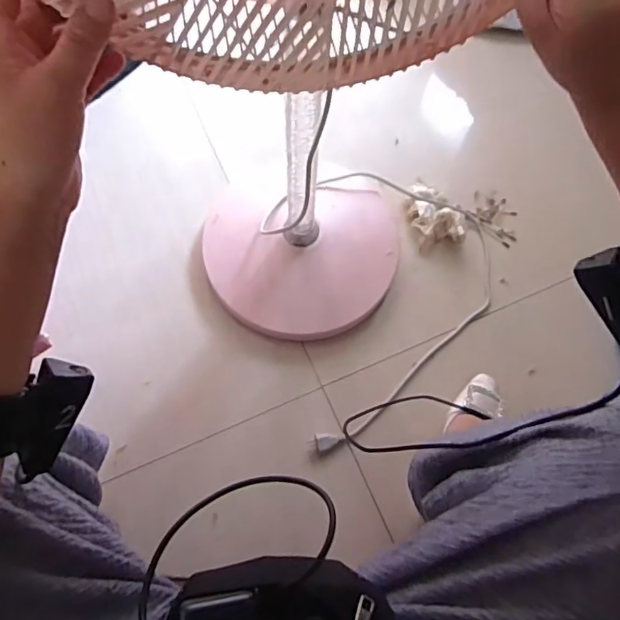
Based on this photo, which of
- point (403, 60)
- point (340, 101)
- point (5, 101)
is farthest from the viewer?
point (340, 101)

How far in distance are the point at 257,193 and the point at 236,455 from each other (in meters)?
0.451

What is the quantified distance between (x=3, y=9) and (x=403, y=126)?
34.35 inches

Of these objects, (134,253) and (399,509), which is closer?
(399,509)

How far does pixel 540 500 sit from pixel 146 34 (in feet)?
1.337

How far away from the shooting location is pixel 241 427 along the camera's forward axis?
0.844m

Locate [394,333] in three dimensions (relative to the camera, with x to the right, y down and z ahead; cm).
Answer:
(14.4, 4.0, 89.1)

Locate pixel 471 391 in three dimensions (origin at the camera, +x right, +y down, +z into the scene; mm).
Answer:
(254, 128, 829)

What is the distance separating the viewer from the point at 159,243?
93.3cm

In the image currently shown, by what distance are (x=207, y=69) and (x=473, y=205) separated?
0.789 meters

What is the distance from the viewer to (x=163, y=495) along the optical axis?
0.807 metres

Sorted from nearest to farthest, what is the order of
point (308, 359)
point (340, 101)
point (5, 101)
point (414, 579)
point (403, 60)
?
point (5, 101), point (403, 60), point (414, 579), point (308, 359), point (340, 101)

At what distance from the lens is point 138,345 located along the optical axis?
0.881 m

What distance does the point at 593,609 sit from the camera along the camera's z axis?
356 mm

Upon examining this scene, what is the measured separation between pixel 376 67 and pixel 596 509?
33.1 cm

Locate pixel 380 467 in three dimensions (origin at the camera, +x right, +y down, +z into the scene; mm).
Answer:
(107, 242, 806)

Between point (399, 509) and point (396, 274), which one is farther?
point (396, 274)

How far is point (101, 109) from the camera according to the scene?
1.076 metres

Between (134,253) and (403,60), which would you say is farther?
(134,253)

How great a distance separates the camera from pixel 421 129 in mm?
1044

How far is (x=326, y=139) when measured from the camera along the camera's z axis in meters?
1.023

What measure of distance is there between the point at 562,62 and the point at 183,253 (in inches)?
28.95

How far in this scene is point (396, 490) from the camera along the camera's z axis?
2.606ft
